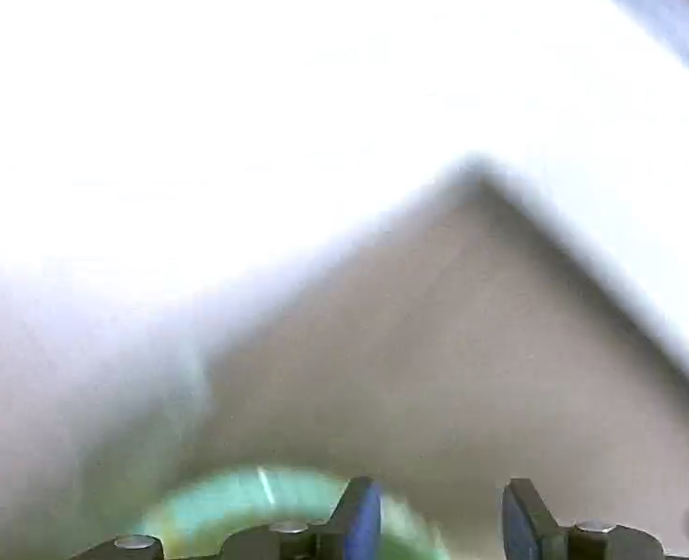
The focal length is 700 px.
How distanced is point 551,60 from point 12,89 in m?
0.263

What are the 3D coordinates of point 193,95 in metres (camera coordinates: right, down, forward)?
(-0.049, -0.059, 0.216)

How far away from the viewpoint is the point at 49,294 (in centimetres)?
16.0

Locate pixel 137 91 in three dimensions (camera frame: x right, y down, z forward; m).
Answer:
(-0.065, -0.059, 0.207)

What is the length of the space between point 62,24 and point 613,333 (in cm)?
29.5

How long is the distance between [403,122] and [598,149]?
0.112 meters

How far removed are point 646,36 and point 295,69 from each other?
28.4 centimetres

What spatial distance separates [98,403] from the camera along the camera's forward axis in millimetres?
156

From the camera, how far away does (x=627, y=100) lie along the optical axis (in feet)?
1.180

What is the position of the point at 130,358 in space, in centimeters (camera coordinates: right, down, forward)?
(-5.2, 1.8, 16.5)

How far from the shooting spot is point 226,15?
248mm

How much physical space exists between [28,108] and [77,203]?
38 mm

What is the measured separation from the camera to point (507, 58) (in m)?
0.322

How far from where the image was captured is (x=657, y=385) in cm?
34.2

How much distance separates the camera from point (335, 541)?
9.9cm

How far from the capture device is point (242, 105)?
0.734ft

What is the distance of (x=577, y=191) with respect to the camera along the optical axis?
0.324 meters
